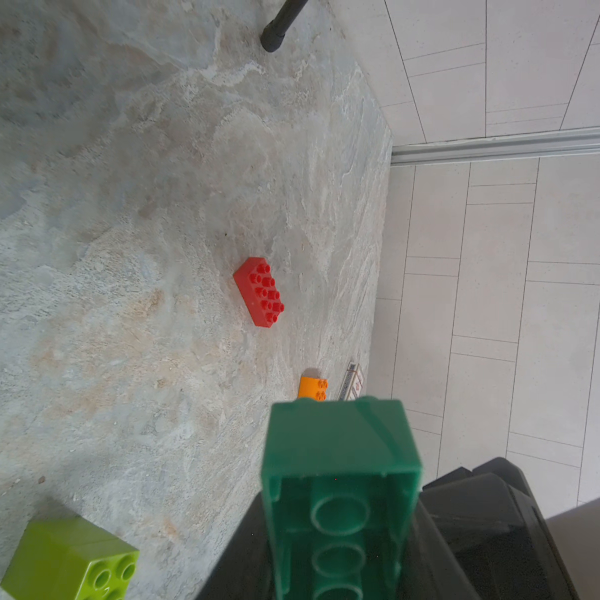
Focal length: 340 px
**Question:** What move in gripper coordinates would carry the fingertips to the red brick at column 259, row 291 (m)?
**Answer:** 0.081 left, 0.041 down and 0.240 forward

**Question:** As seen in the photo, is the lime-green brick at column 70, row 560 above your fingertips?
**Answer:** No.

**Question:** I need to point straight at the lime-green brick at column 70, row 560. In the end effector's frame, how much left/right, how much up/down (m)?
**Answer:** 0.143 left and 0.099 down

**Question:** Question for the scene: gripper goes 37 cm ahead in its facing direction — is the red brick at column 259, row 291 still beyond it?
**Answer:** No.

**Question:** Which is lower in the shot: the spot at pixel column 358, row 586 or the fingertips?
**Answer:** The spot at pixel column 358, row 586.

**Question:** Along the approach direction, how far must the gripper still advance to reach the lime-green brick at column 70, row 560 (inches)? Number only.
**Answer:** 1.6

